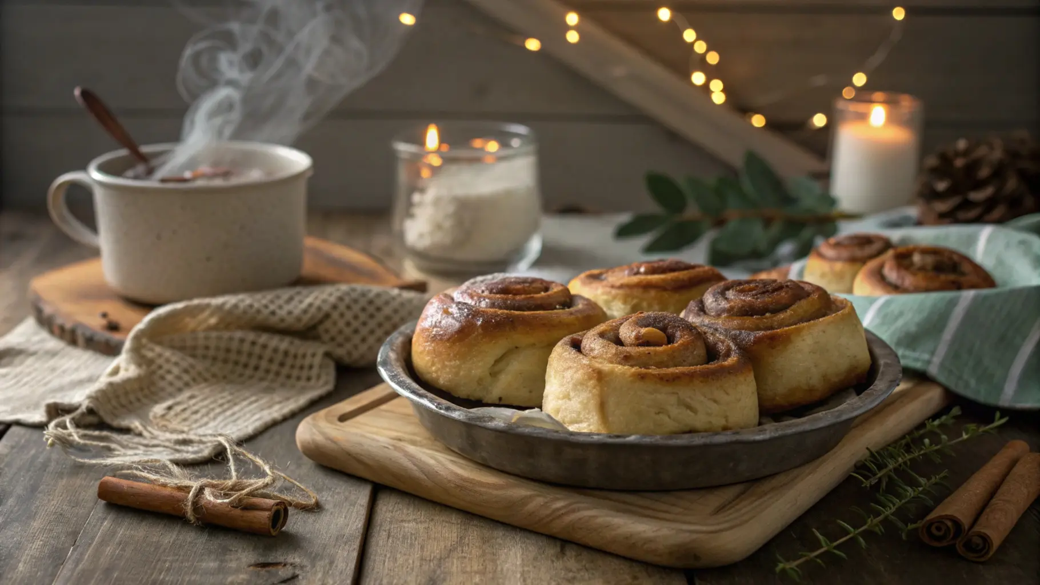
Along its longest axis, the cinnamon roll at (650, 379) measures 86mm.
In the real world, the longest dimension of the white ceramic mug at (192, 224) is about 135mm.
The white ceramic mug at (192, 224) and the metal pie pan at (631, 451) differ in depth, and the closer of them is the metal pie pan.
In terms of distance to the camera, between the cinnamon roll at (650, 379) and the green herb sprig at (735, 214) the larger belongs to the green herb sprig.
